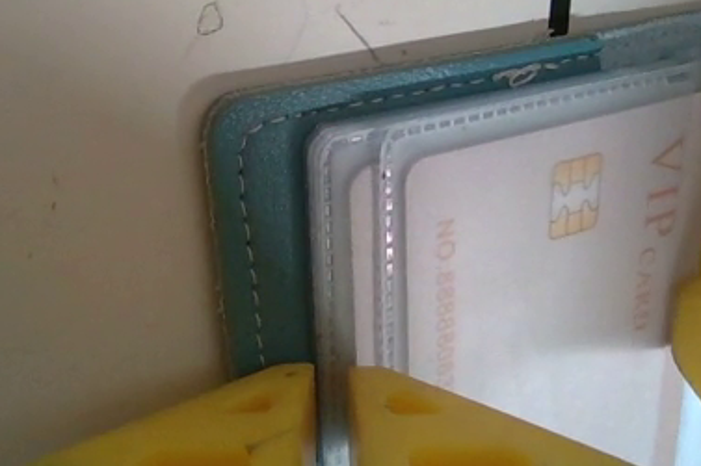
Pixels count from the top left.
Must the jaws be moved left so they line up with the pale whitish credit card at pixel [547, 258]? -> nope
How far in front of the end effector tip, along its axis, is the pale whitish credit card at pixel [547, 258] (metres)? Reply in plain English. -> It's 0.014 m.
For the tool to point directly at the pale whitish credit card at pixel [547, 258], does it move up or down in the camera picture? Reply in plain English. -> Up, in the camera frame.
